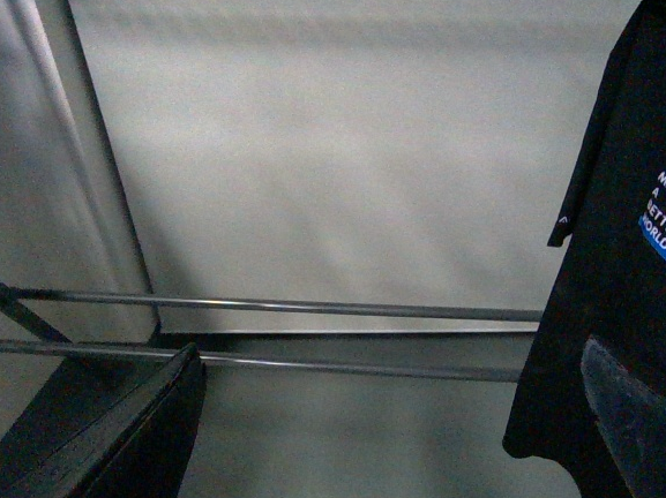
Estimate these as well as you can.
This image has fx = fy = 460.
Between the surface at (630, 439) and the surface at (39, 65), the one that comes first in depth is the surface at (630, 439).
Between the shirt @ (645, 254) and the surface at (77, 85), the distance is 1.18 m.
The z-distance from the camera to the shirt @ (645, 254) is 0.54 m.
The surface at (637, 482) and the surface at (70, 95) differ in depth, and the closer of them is the surface at (637, 482).
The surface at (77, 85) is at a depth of 1.08 m.
